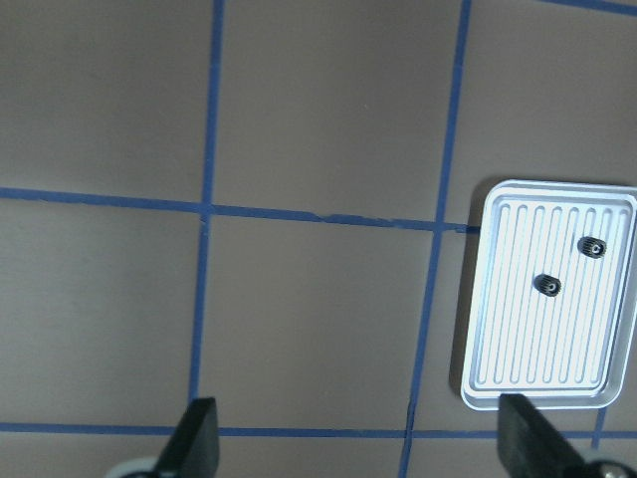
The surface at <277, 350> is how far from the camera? about 46.9 centimeters
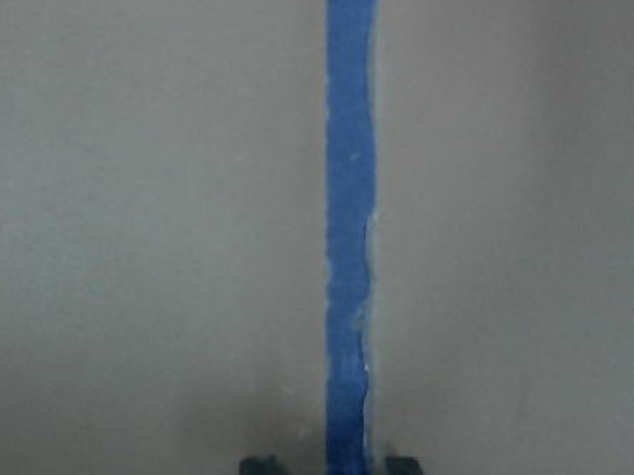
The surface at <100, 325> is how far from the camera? about 15.6 centimeters
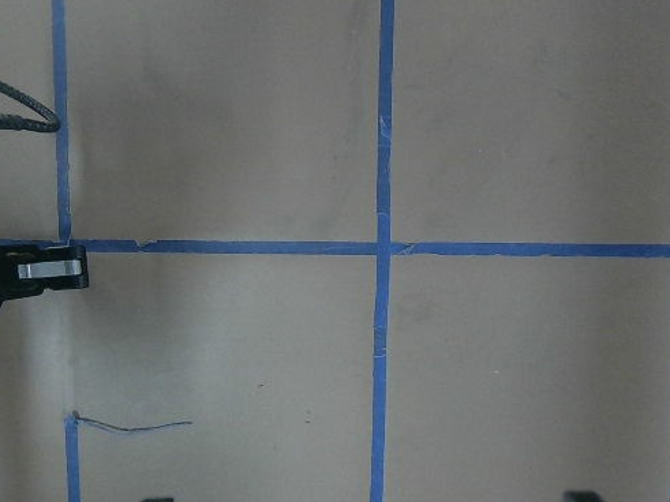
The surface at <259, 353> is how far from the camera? about 48.7 centimeters
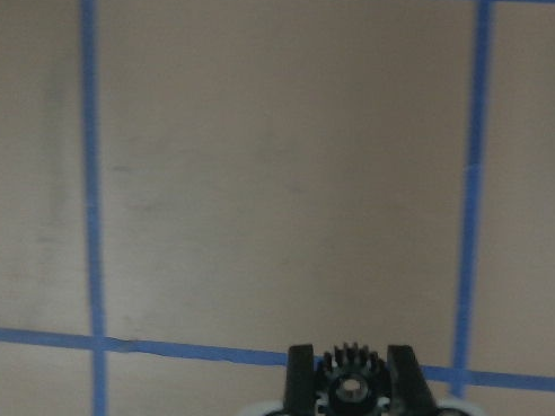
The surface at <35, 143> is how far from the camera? about 34.1 centimeters
